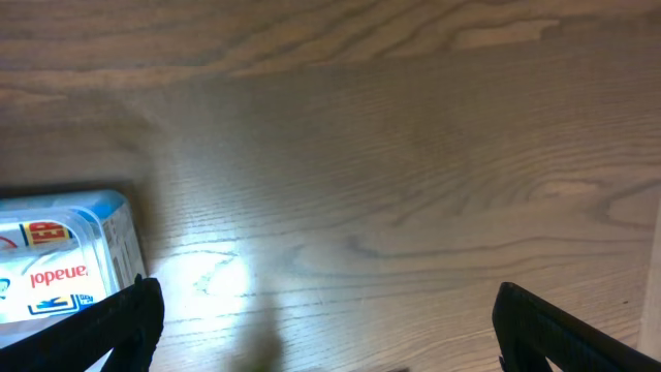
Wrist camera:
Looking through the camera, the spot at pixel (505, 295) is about 9.0 cm away.
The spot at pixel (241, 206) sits 34.2 cm from the camera.
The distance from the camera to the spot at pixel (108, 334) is 7.3 cm.
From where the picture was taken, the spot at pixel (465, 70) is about 34.2 cm away.
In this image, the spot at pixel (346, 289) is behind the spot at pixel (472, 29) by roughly 5.3 cm.
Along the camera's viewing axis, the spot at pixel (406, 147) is 35.3 cm out.
